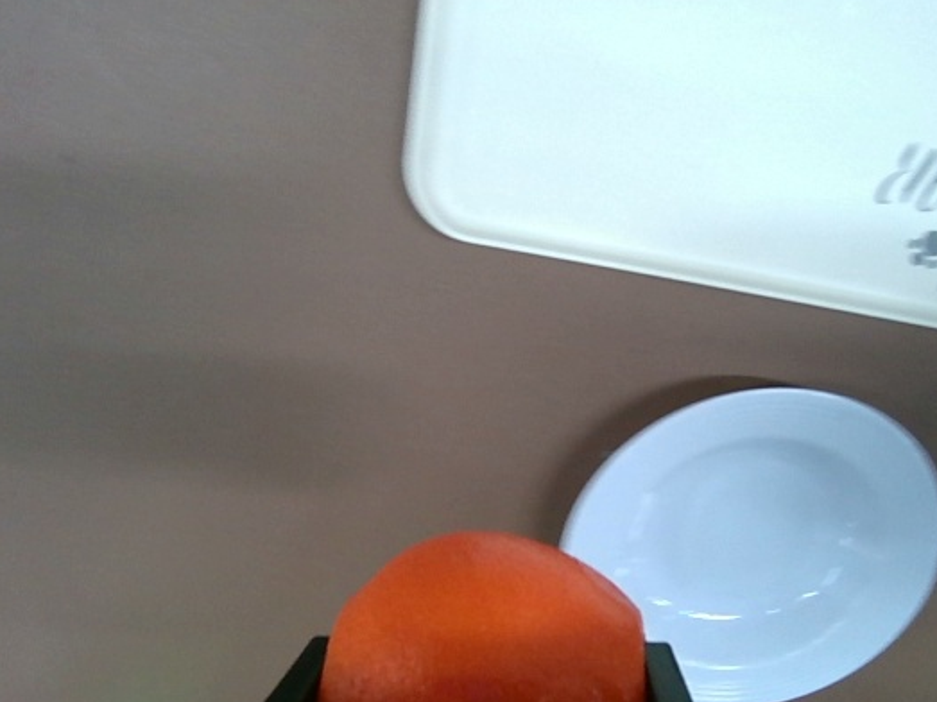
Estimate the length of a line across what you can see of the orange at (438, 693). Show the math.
Physical size: about 6.1 cm
Opposite edges: (319, 693), (645, 693)
Size in pixels = 645 - 319 = 326 px
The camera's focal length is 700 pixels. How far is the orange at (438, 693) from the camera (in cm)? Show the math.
Depth = focal length * physical size / size in pixels = 700 * 6.1 / 326 = 13.1 cm
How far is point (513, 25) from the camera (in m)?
0.310
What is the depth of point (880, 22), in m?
0.314
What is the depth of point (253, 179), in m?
0.338
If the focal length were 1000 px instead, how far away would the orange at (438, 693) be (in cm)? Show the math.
Depth = focal length * physical size / size in pixels = 1000 * 6.1 / 326 = 18.7 cm
